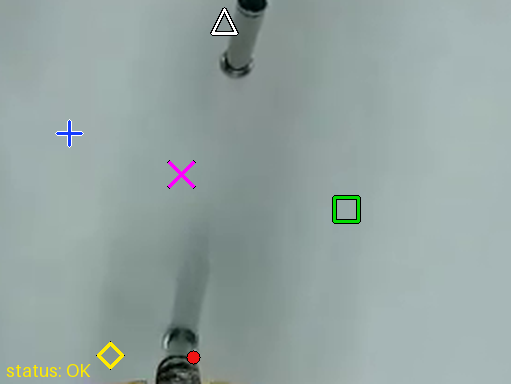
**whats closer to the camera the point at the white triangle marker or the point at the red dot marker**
the point at the red dot marker

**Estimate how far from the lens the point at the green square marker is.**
199 mm

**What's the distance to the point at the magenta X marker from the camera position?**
186 mm

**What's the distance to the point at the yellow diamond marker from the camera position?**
168 mm

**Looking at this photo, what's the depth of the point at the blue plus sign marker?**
179 mm

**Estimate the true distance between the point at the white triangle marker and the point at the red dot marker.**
174 mm

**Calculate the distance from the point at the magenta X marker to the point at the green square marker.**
85 mm

